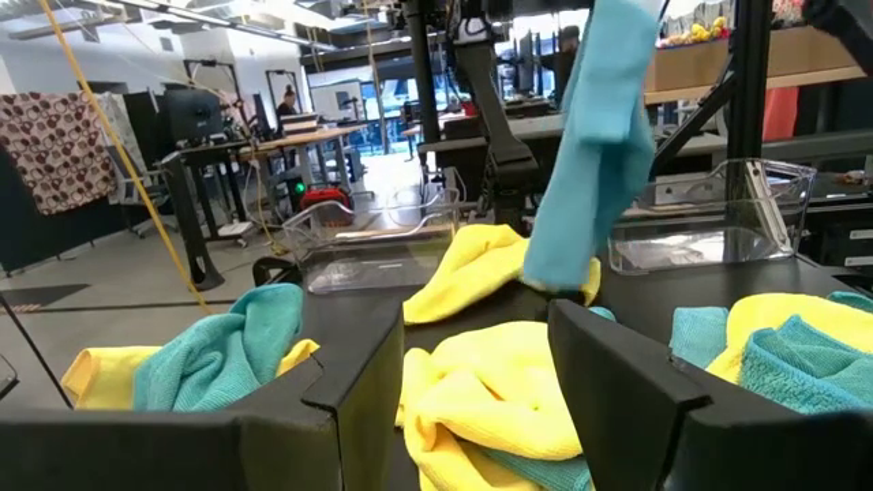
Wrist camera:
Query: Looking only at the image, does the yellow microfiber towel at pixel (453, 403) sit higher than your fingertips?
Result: No.
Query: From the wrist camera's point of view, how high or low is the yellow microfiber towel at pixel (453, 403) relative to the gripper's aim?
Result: Down by 121 mm.
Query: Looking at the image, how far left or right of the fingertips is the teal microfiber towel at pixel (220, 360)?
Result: Left by 180 mm.
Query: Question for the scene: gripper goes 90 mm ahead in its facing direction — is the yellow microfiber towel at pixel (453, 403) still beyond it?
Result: Yes.
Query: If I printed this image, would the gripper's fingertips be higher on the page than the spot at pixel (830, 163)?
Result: No.
